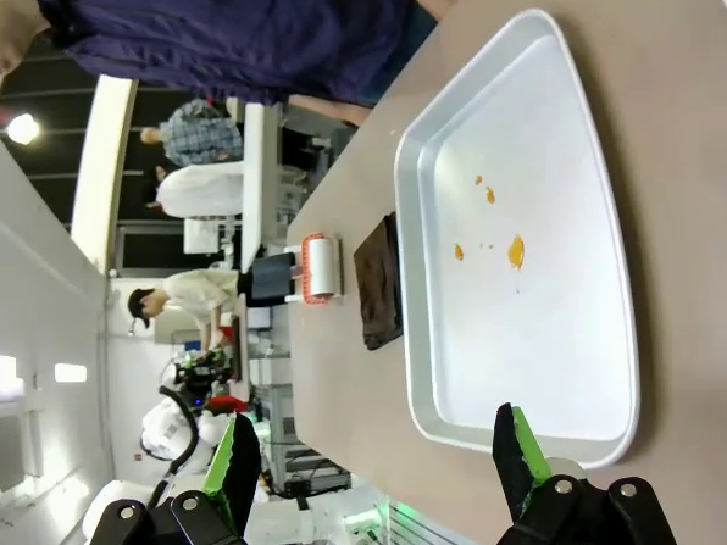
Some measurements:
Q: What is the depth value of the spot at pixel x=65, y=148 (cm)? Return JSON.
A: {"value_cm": 402.3}
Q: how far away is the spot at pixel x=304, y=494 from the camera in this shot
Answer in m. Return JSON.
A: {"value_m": 2.239}
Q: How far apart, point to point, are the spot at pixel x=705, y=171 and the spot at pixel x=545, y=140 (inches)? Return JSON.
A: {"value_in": 5.9}
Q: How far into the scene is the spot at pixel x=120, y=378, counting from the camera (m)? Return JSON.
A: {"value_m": 4.443}
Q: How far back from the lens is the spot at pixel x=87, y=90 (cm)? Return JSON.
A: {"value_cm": 407.7}
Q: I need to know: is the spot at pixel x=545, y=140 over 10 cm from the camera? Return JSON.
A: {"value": true}
